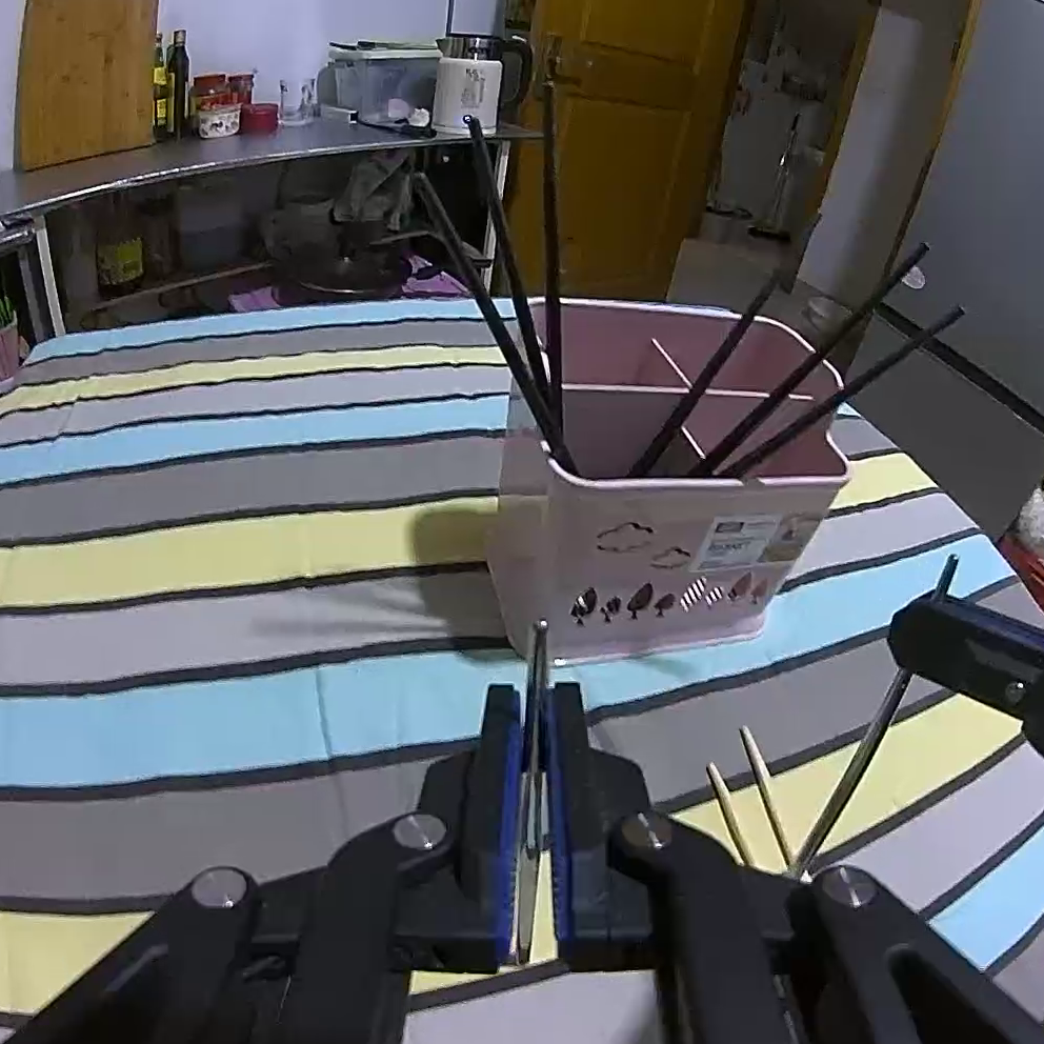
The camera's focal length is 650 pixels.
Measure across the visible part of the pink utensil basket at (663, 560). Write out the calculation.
Actual size ~ 17.3 cm
Opposite edges: (645, 653), (699, 309)
Size in pixels = sqrt((699 - 645)**2 + (653 - 309)**2) = 348 px
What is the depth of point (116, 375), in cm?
43.6
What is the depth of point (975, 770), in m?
0.283
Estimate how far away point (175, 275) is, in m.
1.255
